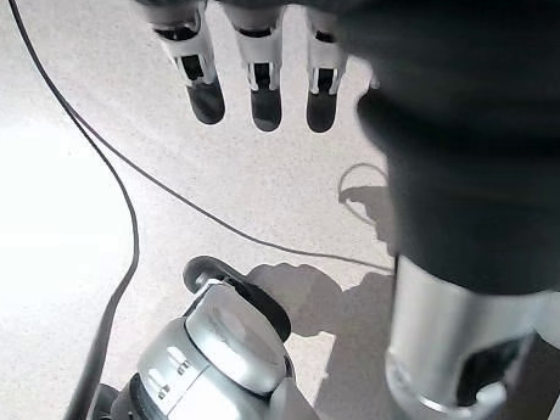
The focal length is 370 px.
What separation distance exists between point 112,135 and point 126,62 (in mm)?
109

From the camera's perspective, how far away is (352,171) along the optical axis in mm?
603

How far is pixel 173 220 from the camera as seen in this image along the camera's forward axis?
544mm

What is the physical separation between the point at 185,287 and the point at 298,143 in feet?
0.917

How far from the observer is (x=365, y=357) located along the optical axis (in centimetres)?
58.3

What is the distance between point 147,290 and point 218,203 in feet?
0.522

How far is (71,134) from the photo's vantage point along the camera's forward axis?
0.538 metres

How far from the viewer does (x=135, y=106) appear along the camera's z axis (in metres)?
0.554

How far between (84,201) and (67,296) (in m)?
0.132

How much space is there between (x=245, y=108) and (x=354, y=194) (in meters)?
0.219

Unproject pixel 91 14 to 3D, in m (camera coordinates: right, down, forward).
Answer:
(-0.269, -0.280, 0.554)

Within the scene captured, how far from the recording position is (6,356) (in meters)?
0.487

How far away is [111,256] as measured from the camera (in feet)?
1.720

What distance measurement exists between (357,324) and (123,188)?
0.412 meters

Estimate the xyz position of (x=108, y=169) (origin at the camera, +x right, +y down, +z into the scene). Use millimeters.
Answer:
(-244, -57, 539)

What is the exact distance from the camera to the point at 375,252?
60.1 centimetres

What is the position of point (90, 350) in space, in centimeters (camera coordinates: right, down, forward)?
(-25.8, 19.1, 50.5)

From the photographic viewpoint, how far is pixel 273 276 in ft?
1.884
